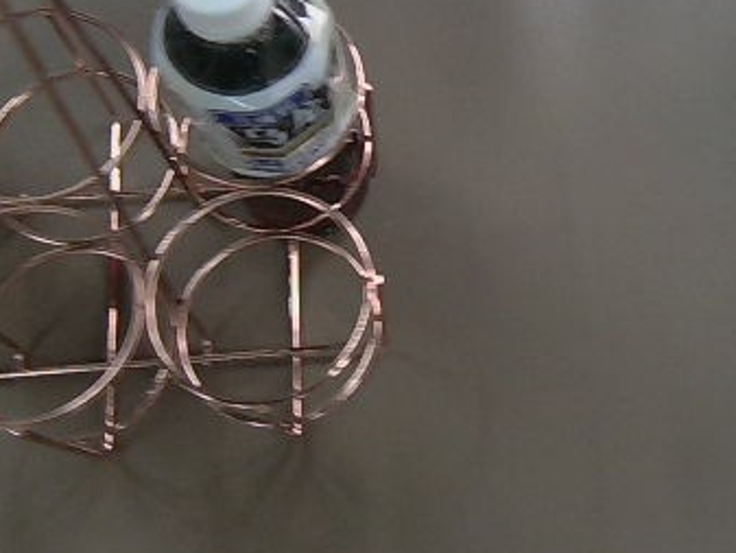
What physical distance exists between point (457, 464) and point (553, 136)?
0.179m

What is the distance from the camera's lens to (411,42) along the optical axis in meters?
0.551

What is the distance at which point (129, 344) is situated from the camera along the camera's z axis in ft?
1.631

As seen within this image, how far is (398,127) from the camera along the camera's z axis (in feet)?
1.761

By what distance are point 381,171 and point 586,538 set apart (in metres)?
0.210

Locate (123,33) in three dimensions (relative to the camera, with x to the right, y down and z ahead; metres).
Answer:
(-0.130, -0.130, 0.558)

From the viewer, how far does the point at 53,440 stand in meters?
0.494

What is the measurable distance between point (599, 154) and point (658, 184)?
3.5 cm

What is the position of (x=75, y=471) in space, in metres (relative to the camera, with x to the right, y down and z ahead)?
(-0.134, 0.090, 0.493)

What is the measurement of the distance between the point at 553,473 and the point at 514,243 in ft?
0.383

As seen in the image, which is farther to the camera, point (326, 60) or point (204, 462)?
point (204, 462)

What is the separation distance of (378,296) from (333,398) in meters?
0.055

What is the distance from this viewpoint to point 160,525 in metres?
0.484

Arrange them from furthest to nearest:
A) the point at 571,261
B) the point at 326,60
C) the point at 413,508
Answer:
the point at 571,261 > the point at 413,508 > the point at 326,60

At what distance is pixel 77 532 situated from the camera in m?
0.485

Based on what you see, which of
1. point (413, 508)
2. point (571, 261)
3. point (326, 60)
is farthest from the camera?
point (571, 261)

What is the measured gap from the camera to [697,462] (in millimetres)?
481

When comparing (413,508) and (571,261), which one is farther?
(571,261)

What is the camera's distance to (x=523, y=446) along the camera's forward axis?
1.599 feet

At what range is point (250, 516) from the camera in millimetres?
484

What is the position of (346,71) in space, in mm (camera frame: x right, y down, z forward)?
(-8, -78, 387)

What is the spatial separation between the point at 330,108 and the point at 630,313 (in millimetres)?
206

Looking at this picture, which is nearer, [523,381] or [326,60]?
[326,60]
